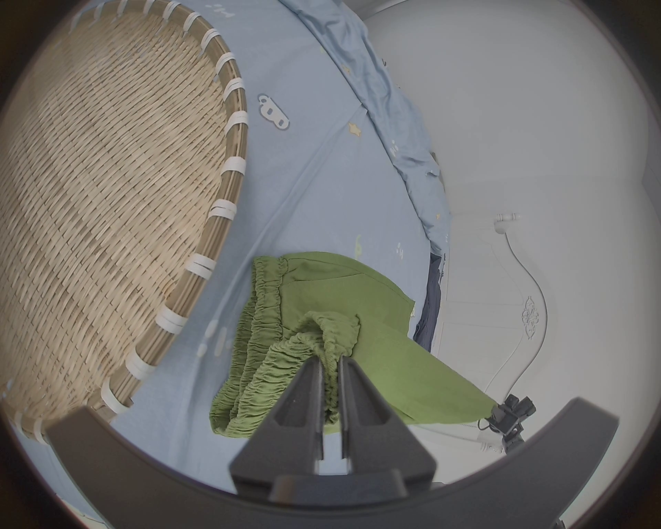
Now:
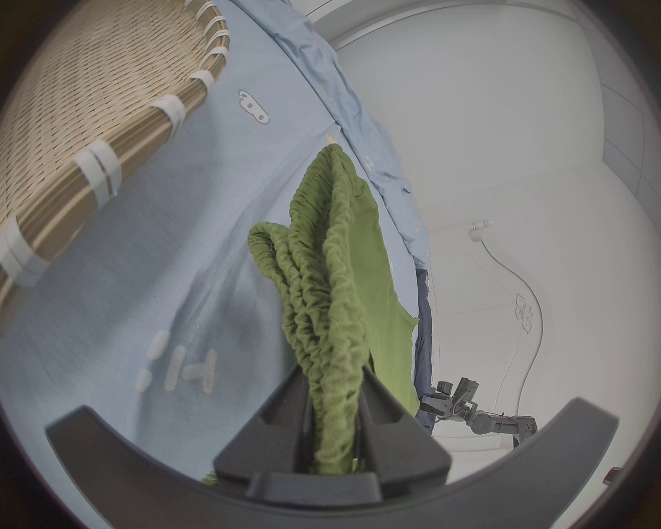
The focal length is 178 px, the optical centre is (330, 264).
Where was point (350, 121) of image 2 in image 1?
[378, 103]
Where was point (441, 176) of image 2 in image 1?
[476, 158]
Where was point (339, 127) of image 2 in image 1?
[365, 111]
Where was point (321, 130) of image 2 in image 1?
[344, 120]
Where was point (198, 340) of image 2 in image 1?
[235, 323]
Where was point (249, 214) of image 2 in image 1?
[271, 227]
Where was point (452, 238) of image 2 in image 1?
[476, 225]
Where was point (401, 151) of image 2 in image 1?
[436, 126]
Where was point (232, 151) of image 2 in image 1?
[255, 169]
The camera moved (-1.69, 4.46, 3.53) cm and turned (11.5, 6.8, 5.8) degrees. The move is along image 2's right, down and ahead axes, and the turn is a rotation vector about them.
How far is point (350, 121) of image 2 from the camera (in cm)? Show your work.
Same point in image 1: (378, 103)
Lens distortion: too large to triangulate
Estimated depth ≈ 38.6 cm
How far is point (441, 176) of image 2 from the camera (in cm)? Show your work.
Same point in image 1: (476, 158)
Lens distortion: too large to triangulate
Estimated depth ≈ 134.7 cm
